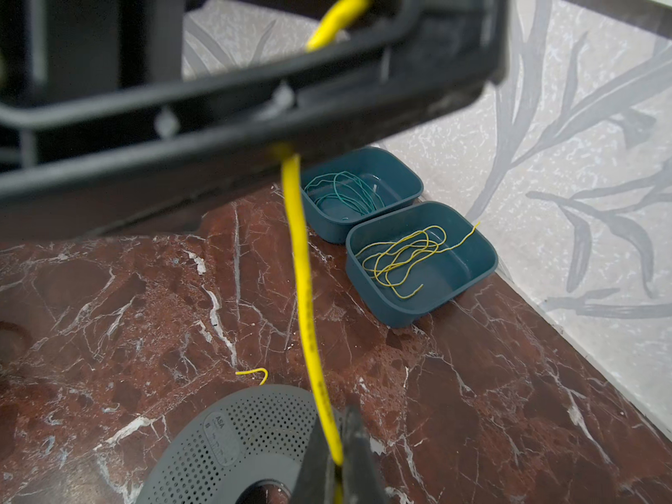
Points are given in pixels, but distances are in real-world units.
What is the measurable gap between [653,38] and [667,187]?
0.553 ft

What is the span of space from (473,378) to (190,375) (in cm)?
37.7

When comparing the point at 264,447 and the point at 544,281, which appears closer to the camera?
the point at 264,447

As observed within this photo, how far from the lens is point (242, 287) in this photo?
42.6 cm

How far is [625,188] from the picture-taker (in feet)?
1.302

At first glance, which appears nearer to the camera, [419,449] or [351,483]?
[351,483]

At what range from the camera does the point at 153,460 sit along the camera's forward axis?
0.285 metres

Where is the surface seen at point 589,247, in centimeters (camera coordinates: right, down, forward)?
(39.8, -0.7, 44.9)

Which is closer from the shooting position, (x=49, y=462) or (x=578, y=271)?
(x=49, y=462)

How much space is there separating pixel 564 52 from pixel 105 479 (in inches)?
28.90

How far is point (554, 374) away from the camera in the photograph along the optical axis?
0.430 meters

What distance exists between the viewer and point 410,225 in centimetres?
53.4

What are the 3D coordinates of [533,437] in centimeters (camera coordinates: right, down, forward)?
(25.6, 22.5, 36.8)

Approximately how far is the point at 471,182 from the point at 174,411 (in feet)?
1.978

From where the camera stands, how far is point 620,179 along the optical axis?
0.398m

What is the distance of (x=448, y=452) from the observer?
1.115 feet

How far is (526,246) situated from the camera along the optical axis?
0.525 metres

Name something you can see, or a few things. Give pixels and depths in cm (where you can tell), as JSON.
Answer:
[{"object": "teal bin", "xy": [400, 309], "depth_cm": 37.0}, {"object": "yellow cable", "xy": [306, 305]}]
